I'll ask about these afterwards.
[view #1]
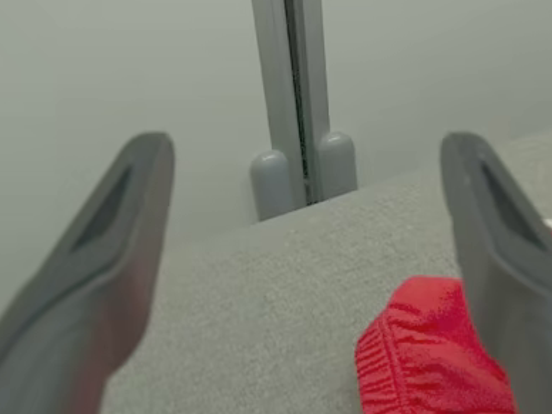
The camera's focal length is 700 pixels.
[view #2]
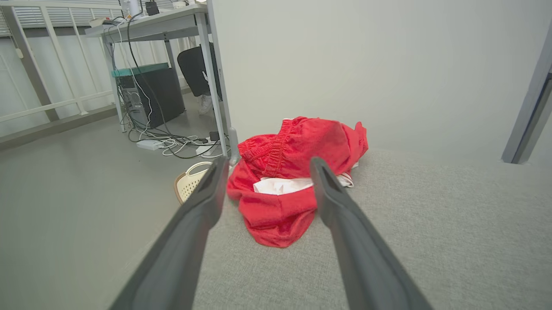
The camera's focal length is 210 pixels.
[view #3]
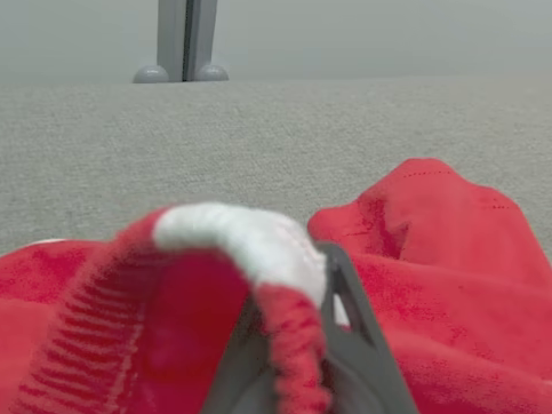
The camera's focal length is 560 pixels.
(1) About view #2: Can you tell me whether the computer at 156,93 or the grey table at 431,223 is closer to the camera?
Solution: The grey table
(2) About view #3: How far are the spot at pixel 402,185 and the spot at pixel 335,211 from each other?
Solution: Approx. 29 mm
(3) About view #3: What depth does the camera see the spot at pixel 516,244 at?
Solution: Approx. 215 mm
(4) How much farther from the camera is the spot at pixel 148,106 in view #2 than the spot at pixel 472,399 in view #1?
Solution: 1465 mm
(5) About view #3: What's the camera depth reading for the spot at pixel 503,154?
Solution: Approx. 309 mm
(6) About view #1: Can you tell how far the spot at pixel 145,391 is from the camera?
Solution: Approx. 306 mm
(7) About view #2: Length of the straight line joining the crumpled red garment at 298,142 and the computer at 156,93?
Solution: Approx. 1856 mm
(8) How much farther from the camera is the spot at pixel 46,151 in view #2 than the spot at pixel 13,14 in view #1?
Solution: 1113 mm
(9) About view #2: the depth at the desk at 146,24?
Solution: Approx. 1067 mm
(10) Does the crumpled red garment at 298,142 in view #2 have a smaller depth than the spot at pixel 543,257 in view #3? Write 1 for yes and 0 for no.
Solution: 0
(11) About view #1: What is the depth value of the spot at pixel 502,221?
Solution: Approx. 86 mm
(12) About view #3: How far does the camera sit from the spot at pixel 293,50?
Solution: Approx. 680 mm
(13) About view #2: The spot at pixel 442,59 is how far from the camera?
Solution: Approx. 560 mm
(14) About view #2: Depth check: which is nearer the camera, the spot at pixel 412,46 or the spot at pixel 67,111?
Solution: The spot at pixel 412,46
